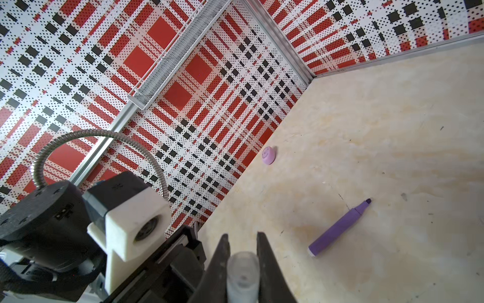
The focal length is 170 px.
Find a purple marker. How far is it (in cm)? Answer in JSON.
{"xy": [352, 216], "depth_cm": 25.9}
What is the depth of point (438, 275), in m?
0.17
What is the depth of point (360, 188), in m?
0.28
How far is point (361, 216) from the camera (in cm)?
25.9
